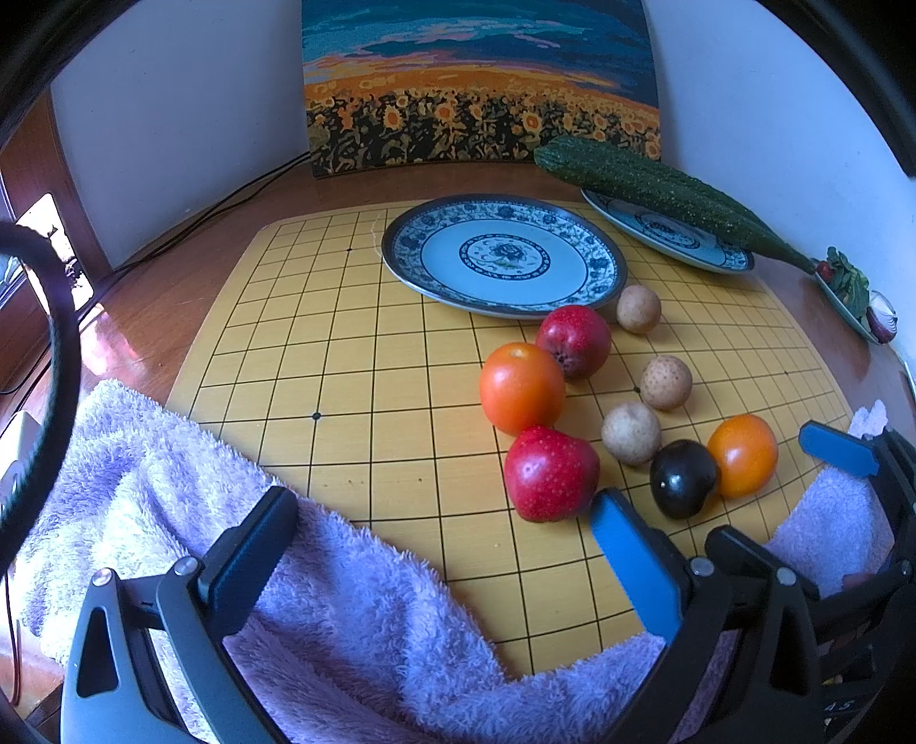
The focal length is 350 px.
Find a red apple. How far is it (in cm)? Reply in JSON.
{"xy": [551, 469], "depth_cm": 9.4}
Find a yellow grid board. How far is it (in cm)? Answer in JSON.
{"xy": [310, 327], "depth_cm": 17.3}
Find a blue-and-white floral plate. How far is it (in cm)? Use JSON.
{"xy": [491, 254], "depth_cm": 20.5}
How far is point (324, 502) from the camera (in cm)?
11.7
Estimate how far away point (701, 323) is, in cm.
17.6
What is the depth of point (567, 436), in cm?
10.2
